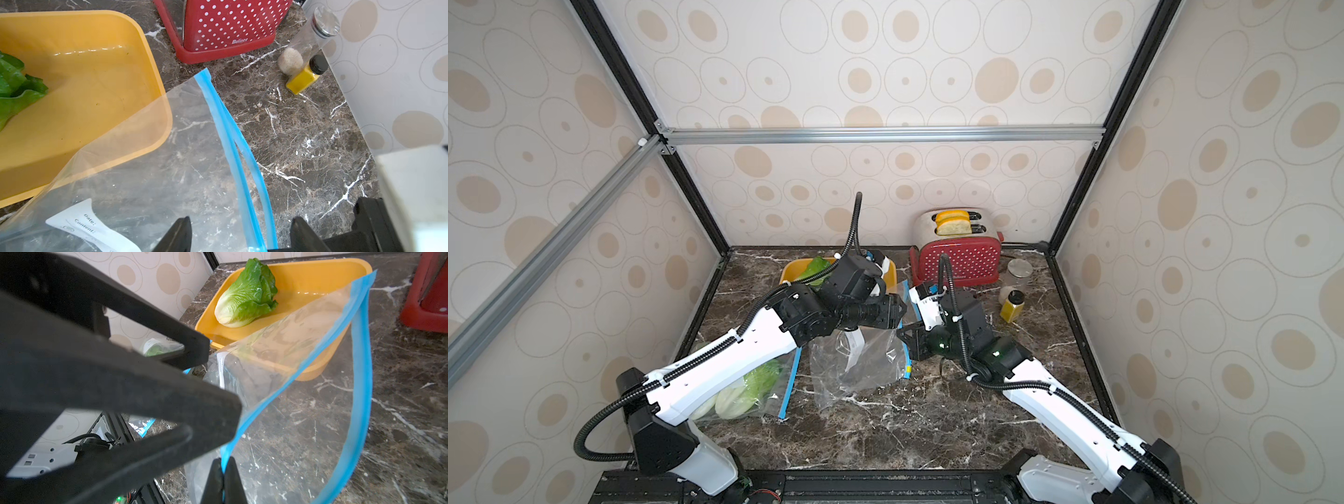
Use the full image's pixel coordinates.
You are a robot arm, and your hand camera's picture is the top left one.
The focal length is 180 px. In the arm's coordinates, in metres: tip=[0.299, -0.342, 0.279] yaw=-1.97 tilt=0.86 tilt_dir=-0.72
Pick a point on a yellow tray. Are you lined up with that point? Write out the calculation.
Yellow tray: pixel (99, 40)
Where the gripper would land if it went straight down: (190, 203)
Gap right in the image ≈ -0.196 m
Gap up in the image ≈ 0.274 m
Image right, in the arm's axes = (cos(yaw), sin(yaw)) = (cos(-1.97), sin(-1.97)) = (-0.389, -0.921)
Image up, in the arm's axes = (-sin(yaw), cos(yaw)) = (0.921, -0.389)
Move = gap right * image right + gap up * image up = -0.196 * (-0.389, -0.921) + 0.274 * (0.921, -0.389) = (0.329, 0.074) m
New position = tip + move = (0.299, -0.342) + (0.329, 0.074) = (0.628, -0.268) m
Distance to move = sqrt(0.329^2 + 0.074^2) = 0.337 m
Lined up (within 0.02 m)? 0.337 >= 0.02, so no
